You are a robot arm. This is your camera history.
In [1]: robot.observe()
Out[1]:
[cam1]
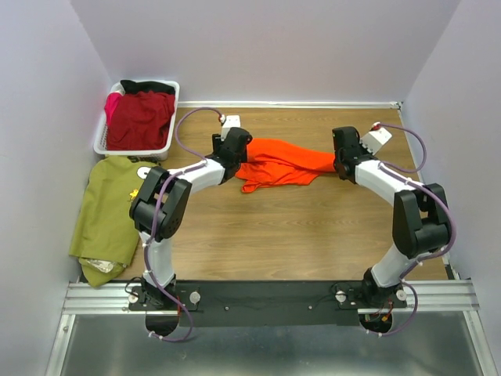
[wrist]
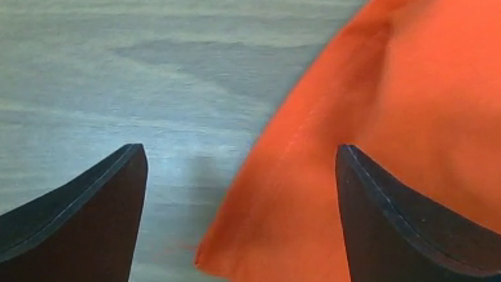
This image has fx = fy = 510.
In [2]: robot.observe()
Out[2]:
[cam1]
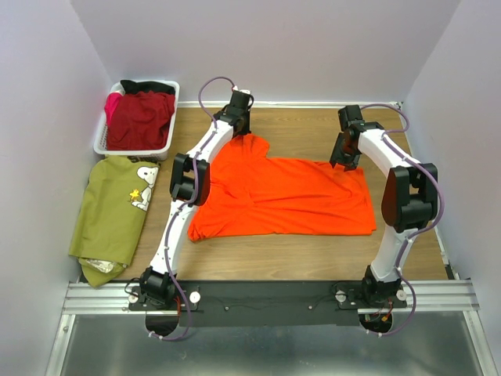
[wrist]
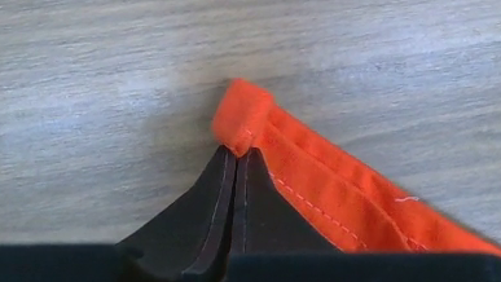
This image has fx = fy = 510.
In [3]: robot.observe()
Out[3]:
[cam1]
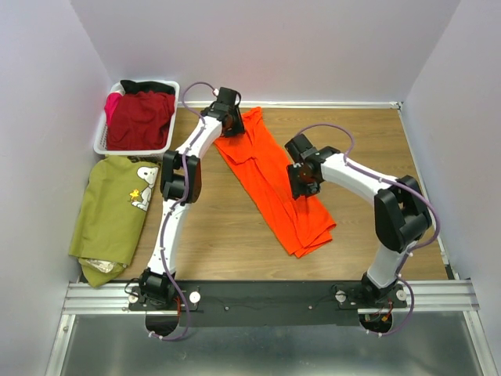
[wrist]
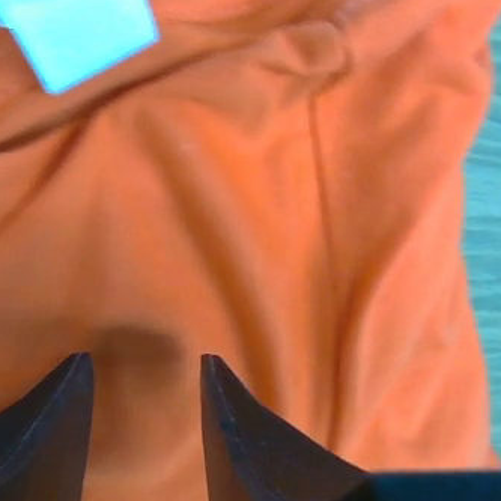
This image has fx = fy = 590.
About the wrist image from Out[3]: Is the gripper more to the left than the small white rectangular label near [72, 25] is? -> no
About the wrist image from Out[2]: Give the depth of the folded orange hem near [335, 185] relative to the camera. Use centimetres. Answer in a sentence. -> The camera is separated from the folded orange hem near [335, 185] by 15.8 centimetres.
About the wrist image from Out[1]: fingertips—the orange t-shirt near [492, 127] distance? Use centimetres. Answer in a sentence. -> From the fingertips, the distance to the orange t-shirt near [492, 127] comes to 8.6 centimetres.
